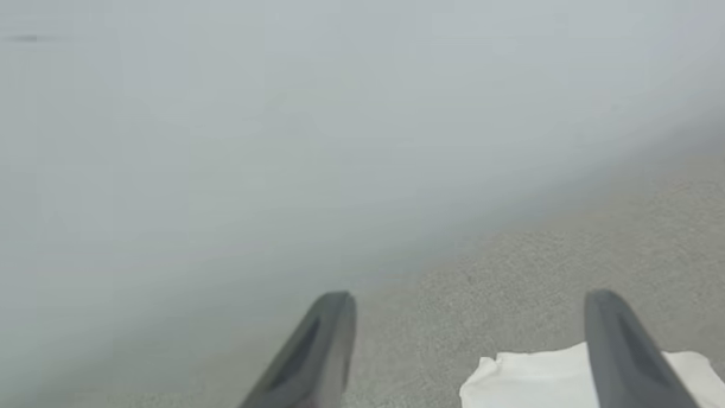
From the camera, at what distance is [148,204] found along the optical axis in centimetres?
46.9

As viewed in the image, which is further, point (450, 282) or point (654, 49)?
point (654, 49)

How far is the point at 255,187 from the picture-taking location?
48.2cm

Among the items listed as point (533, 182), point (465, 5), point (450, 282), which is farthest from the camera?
point (533, 182)

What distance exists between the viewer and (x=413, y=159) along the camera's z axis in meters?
0.501

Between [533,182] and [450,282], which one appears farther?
[533,182]

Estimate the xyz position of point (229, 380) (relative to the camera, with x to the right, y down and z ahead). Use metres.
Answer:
(-0.081, 0.110, 0.374)

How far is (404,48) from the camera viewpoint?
447 millimetres

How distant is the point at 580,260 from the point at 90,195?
13.59 inches

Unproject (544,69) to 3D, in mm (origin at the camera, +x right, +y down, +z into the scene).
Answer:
(154, -116, 484)

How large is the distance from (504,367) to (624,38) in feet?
1.079

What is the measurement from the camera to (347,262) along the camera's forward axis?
54.5 centimetres

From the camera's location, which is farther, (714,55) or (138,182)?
(714,55)

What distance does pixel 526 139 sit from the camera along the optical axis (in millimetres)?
517

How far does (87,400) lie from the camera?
1.307 ft

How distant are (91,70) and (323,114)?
147 millimetres

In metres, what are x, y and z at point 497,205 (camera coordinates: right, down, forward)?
(0.131, 0.000, 0.552)

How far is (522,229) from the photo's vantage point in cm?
41.2

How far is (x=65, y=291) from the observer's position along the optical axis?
1.619 ft

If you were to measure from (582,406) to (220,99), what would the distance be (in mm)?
315

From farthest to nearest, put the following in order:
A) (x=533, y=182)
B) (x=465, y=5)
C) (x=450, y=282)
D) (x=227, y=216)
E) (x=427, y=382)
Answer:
(x=533, y=182) → (x=227, y=216) → (x=465, y=5) → (x=450, y=282) → (x=427, y=382)

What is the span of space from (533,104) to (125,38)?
0.306 m

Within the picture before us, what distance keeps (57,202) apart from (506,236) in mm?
315
